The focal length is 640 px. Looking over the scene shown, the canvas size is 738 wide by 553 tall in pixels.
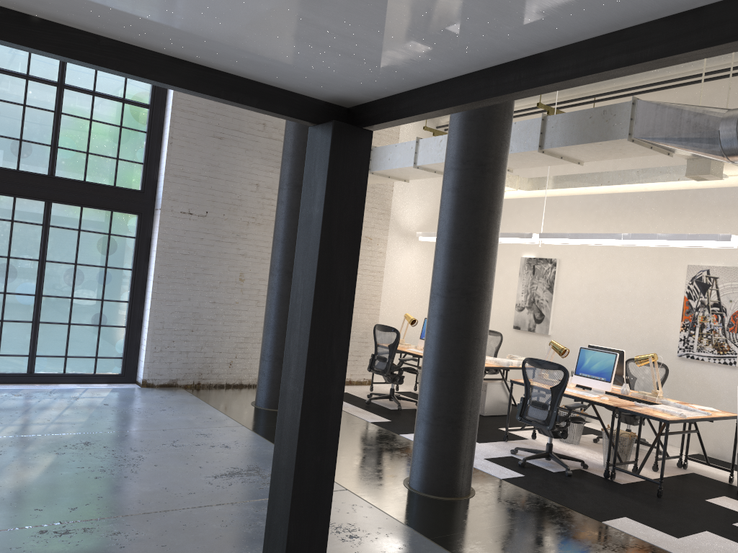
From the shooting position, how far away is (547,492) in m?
5.61

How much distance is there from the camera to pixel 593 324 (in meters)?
9.28

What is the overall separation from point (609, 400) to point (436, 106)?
5530mm

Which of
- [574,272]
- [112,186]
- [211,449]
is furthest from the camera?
[574,272]

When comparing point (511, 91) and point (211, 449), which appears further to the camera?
point (211, 449)

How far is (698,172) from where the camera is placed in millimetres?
5715

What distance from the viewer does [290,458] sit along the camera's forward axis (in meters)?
2.09

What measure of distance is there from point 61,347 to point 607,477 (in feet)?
21.1

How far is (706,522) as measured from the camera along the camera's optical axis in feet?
17.4

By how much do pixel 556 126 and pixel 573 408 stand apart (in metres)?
2.73

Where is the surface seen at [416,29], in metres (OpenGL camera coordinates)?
(0.11, 0.59, -1.47)

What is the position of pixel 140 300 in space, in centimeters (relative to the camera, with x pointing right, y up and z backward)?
(-298, -19, -833)

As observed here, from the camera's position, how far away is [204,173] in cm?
843

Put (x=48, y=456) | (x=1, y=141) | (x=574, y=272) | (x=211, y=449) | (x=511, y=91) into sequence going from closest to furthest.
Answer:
1. (x=511, y=91)
2. (x=48, y=456)
3. (x=211, y=449)
4. (x=1, y=141)
5. (x=574, y=272)

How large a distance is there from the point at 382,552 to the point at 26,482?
8.47ft

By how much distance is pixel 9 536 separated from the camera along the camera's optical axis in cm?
367

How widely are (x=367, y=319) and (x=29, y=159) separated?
515 cm

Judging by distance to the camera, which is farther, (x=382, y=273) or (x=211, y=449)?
(x=382, y=273)

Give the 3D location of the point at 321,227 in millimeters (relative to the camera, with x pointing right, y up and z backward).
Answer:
(-154, 188, -2052)

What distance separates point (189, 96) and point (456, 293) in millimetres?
4984

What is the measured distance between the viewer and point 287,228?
25.3ft

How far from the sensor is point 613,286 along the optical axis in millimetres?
9062
